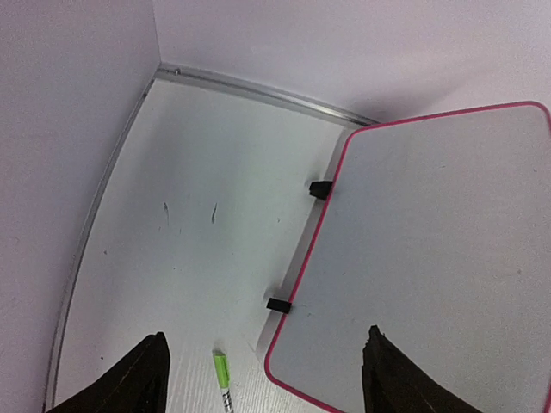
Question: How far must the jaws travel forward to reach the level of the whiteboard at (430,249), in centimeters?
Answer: 12.5 cm

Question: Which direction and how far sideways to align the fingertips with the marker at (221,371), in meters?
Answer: left 0.056 m

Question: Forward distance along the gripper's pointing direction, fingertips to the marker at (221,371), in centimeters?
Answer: 12.8 cm

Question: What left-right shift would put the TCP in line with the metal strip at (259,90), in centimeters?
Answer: left 1.6 cm

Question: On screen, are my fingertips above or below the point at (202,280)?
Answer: below

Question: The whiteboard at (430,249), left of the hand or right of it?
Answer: right

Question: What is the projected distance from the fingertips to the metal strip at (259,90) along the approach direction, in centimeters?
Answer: 42.9 cm

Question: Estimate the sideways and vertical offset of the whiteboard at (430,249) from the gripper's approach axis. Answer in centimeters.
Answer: right 14.1 cm / down 4.9 cm

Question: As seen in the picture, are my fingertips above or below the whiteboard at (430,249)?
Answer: below

